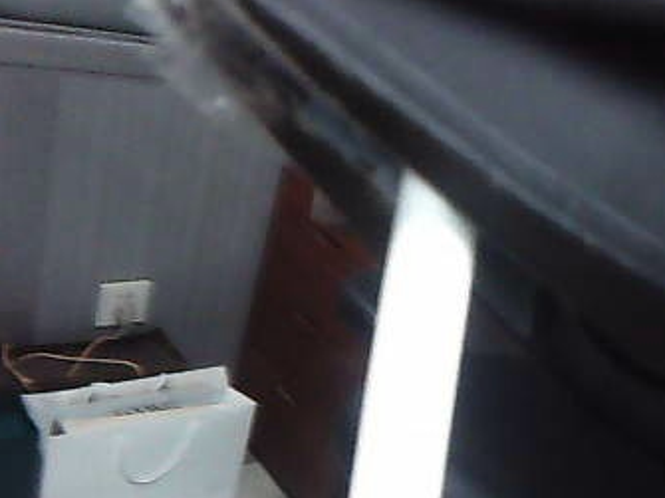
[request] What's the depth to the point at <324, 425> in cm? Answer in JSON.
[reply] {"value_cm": 156.3}
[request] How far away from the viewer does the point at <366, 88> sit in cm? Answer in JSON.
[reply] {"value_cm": 9.4}
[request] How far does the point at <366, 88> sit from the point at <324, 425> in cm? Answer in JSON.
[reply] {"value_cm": 150.5}
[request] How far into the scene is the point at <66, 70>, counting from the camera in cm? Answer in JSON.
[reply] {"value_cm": 133.9}
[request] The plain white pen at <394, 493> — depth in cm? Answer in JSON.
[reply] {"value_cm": 9.2}
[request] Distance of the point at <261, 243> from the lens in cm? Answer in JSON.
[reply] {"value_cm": 166.1}
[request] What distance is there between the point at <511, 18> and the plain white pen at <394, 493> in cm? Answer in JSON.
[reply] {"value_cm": 5.3}
